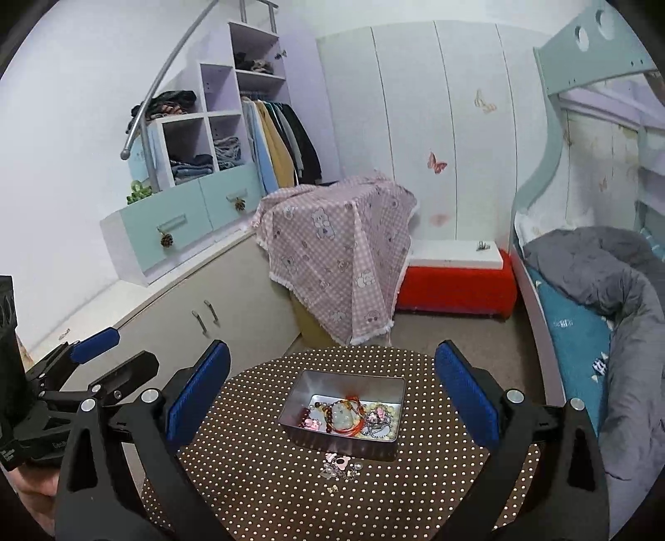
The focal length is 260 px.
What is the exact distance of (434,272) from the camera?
131.9 cm

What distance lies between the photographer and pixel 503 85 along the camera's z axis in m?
0.916

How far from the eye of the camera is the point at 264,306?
1170 mm

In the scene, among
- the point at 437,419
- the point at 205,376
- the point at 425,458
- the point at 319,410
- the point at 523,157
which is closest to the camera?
the point at 205,376

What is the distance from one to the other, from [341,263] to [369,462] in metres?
0.840

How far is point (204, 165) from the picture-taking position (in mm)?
926

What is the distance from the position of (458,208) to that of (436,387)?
4.515 ft

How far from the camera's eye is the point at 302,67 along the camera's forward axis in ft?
4.100

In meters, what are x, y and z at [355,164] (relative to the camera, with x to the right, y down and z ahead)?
(0.159, -0.687, 1.544)

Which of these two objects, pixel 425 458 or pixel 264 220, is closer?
pixel 425 458

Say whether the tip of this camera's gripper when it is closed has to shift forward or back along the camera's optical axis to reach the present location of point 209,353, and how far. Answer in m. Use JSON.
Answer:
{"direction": "back", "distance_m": 0.036}

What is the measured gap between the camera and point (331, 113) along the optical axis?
1421 millimetres

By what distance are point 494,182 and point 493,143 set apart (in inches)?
9.22

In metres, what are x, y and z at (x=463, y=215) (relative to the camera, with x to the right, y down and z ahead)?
(0.822, -0.347, 1.427)

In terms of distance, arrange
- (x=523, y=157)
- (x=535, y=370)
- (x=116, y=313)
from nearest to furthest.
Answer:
(x=116, y=313), (x=535, y=370), (x=523, y=157)

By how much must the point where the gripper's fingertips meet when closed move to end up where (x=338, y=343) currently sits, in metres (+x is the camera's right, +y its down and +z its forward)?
(0.037, 0.340, 1.174)

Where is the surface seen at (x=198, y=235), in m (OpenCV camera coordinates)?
(-0.534, -0.145, 0.927)

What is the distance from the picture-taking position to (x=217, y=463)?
0.263m

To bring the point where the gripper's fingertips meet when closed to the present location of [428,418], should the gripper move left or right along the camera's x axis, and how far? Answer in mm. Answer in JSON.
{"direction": "right", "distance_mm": 133}

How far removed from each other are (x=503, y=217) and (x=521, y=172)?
310 mm

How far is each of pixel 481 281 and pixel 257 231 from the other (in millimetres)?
1170

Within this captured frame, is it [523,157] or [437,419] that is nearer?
[437,419]

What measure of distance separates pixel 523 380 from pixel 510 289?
1.653 ft

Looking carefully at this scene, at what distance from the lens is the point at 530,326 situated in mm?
1174

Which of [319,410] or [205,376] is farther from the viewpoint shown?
[319,410]

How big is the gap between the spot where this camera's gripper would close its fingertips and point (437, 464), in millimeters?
257

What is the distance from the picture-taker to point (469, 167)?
4.173 feet
